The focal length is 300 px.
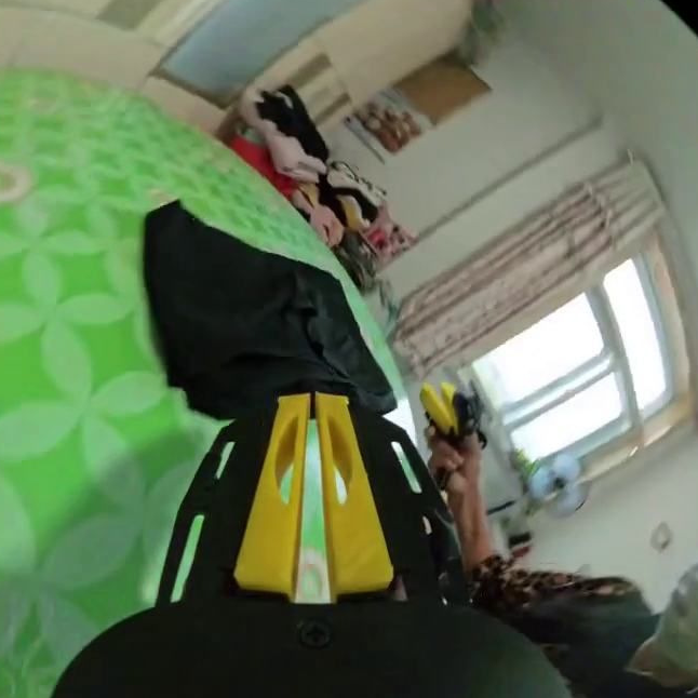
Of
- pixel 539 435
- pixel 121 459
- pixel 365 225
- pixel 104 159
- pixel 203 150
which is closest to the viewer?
pixel 121 459

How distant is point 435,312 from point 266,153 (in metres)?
1.633

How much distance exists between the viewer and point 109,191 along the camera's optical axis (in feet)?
0.957

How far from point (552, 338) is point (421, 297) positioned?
1.651 meters

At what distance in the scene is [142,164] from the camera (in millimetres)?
389

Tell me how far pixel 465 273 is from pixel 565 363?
177.6cm

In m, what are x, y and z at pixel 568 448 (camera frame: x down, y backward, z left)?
(1.054, -3.040, -2.701)

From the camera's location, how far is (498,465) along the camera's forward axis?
2.847 metres

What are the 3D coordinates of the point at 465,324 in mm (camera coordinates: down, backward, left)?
(-215, -2426, -948)

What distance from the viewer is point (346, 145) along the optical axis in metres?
2.382

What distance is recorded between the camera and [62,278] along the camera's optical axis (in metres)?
0.183

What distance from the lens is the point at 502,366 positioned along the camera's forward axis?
306.2 cm

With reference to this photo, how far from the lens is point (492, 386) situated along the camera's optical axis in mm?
3154

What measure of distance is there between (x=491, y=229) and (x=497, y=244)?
0.167 metres

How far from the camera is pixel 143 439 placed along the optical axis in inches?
7.04

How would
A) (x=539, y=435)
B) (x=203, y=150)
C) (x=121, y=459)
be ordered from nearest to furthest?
(x=121, y=459)
(x=203, y=150)
(x=539, y=435)

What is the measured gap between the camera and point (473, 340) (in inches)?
96.13

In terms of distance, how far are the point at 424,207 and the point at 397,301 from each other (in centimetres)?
84.4

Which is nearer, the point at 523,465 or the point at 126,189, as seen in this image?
the point at 126,189

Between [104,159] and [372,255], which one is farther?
[372,255]

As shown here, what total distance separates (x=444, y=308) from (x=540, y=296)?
838 mm

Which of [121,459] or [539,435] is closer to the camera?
[121,459]

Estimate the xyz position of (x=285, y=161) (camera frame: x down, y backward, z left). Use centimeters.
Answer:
(-89.2, -128.3, 26.1)
